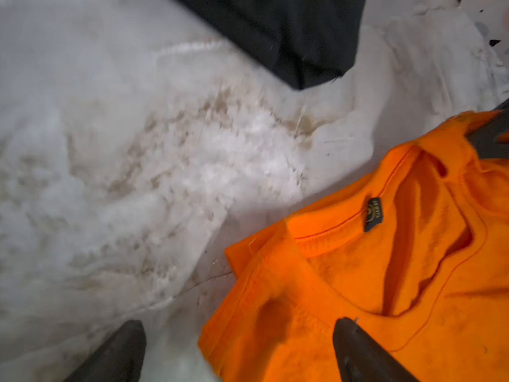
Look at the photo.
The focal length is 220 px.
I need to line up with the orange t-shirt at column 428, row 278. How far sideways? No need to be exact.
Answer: right by 0.13 meters
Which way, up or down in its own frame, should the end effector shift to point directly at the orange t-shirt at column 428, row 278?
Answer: down
